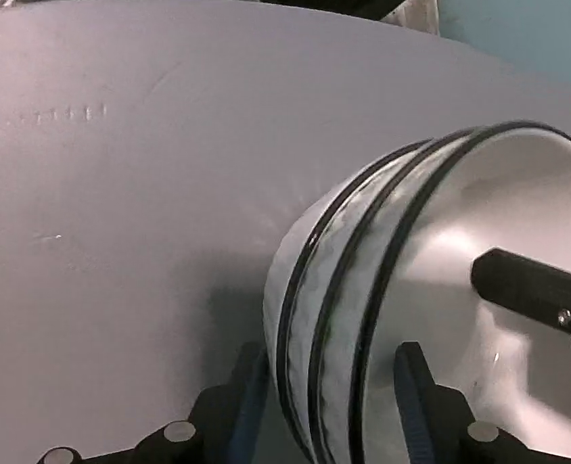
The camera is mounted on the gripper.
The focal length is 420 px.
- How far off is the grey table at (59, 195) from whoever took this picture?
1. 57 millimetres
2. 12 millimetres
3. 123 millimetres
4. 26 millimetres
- 3.
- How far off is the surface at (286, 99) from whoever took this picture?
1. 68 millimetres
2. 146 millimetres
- 2.
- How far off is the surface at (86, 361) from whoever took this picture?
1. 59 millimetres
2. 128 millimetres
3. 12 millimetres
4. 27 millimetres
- 2.
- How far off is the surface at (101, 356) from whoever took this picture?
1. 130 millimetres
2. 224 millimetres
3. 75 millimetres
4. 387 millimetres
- 1.
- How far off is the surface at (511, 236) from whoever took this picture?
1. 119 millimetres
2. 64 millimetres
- 1.
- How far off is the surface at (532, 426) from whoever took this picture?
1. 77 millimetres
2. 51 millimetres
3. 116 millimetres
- 3.
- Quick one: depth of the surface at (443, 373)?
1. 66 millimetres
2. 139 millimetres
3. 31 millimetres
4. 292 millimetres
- 2.
